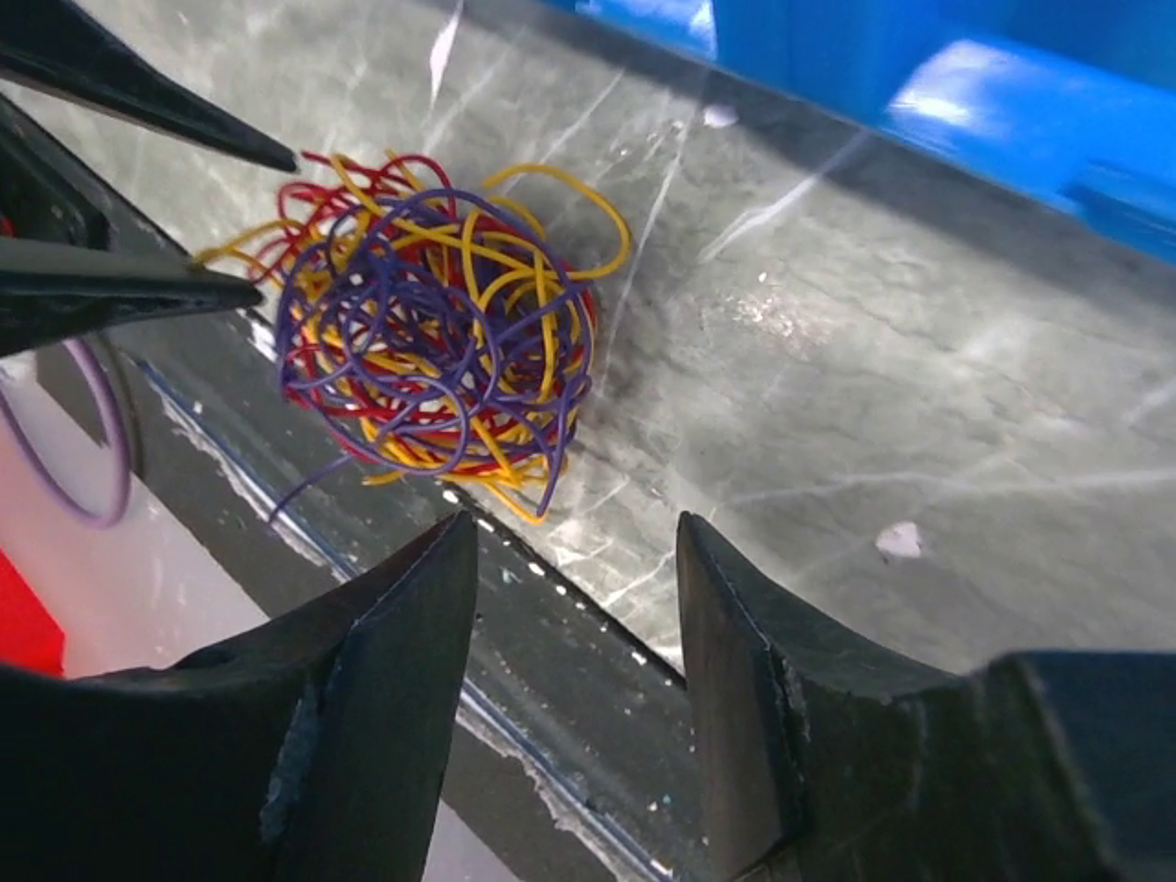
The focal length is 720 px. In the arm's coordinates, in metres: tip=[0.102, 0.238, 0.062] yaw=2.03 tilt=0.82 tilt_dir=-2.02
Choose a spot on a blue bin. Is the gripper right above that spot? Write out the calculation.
Blue bin: at (1042, 96)
Spot straight below the gripper: (691, 466)
Offset right in the image ≈ 0.074 m
Offset up in the image ≈ 0.074 m
Image right, in the arm's axes = (cos(yaw), sin(yaw)) = (cos(2.03), sin(2.03)) = (-0.443, 0.896)
Image up, in the arm's axes = (-sin(yaw), cos(yaw)) = (-0.896, -0.443)
Move = offset right × image right + offset up × image up = 0.074 × (-0.443, 0.896) + 0.074 × (-0.896, -0.443) = (-0.099, 0.034) m
Goal = tip + move = (0.102, 0.238) + (-0.099, 0.034) = (0.003, 0.272) m
Distance to move = √((-0.099)² + 0.034²) = 0.105 m
Lined up (within 0.02 m)? 0.105 ≥ 0.02, so no
